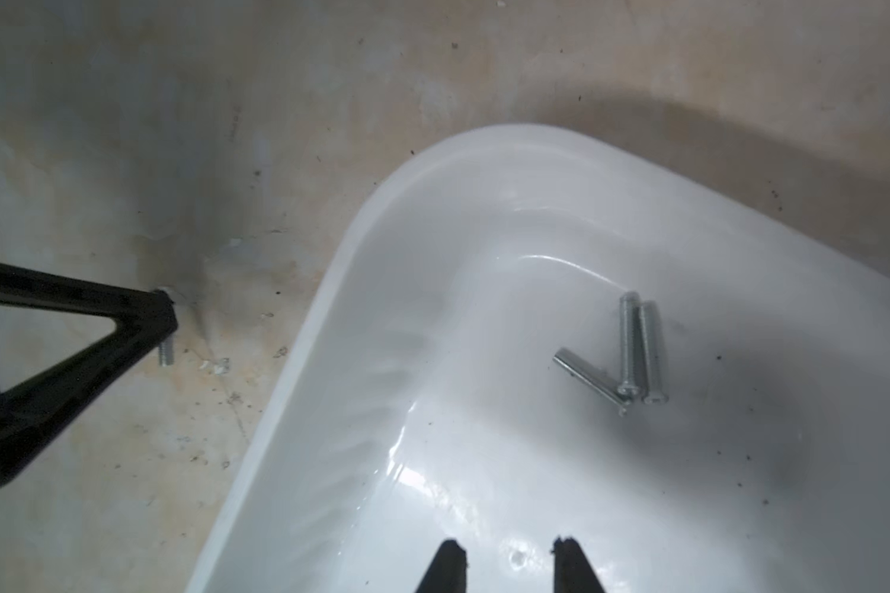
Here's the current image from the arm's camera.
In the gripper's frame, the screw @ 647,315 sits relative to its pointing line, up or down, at 1.2 in up.
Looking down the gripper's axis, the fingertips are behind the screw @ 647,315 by 2.8 in.
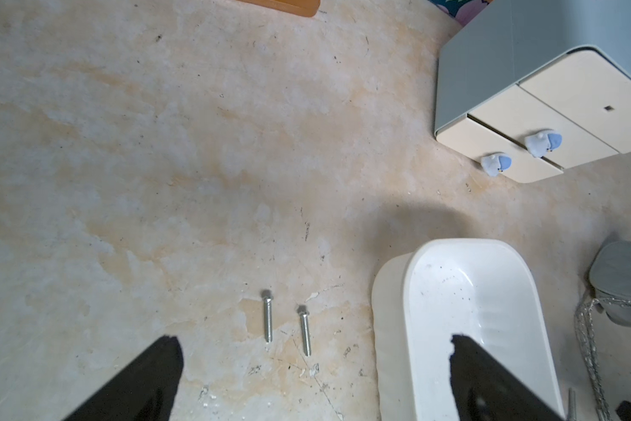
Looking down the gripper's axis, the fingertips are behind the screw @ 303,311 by 4.4 in.
